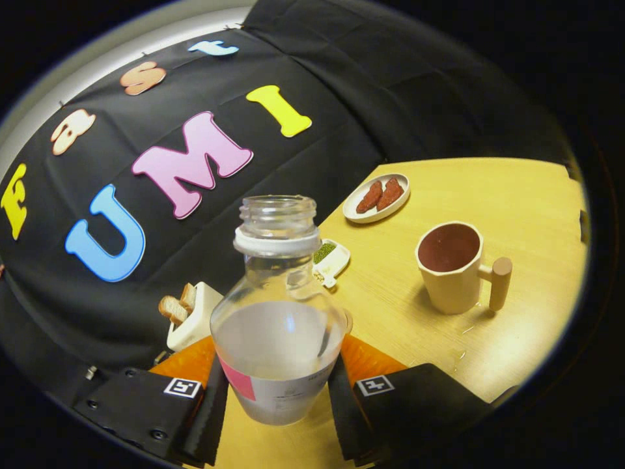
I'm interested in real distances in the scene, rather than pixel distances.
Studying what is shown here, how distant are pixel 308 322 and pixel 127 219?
720 millimetres

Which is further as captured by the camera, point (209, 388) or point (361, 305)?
point (361, 305)

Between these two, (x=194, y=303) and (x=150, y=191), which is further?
(x=150, y=191)

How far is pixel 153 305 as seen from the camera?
0.533 metres

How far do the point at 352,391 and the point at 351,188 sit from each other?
0.918 metres

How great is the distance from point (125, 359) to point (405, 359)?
0.961 m

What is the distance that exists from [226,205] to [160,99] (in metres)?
0.598

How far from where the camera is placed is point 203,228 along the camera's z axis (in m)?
0.617

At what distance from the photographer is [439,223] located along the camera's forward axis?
1.270 feet

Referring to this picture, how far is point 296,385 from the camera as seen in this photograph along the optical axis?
71 mm

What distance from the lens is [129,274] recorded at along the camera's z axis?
1.618 ft

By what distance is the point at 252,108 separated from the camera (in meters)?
0.680

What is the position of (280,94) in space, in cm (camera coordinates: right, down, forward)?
(-11.0, -71.2, 73.8)

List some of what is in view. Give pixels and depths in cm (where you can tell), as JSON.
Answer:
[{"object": "clear glass bottle", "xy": [278, 312]}, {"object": "small white dish", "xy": [331, 260], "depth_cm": 49.7}, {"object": "white oval plate", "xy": [377, 197], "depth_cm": 59.4}, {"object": "white toaster", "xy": [192, 316], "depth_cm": 29.2}, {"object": "wooden table", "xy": [516, 195]}, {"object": "cream cup", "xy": [453, 266], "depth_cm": 27.1}]

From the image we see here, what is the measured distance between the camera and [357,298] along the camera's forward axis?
372 millimetres

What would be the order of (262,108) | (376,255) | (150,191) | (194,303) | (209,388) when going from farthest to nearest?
1. (262,108)
2. (150,191)
3. (376,255)
4. (194,303)
5. (209,388)

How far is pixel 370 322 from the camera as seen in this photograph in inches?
12.06

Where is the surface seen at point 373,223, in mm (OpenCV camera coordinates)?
(161, -33, 546)
